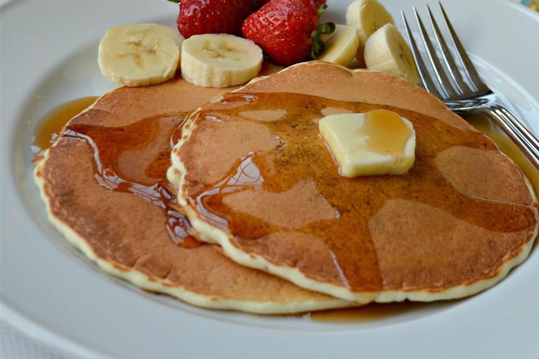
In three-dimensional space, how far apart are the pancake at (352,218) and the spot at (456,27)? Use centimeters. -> 14.7 cm
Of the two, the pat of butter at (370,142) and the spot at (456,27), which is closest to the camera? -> the pat of butter at (370,142)
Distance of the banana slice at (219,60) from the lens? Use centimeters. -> 40.7 cm
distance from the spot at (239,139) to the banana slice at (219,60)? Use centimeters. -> 5.6 cm
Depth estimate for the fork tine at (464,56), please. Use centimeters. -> 43.9 cm
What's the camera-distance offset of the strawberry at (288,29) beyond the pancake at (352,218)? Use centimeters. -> 7.6 cm
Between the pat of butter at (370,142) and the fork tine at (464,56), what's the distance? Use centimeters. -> 10.4 cm
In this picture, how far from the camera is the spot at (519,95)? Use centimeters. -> 42.5 cm
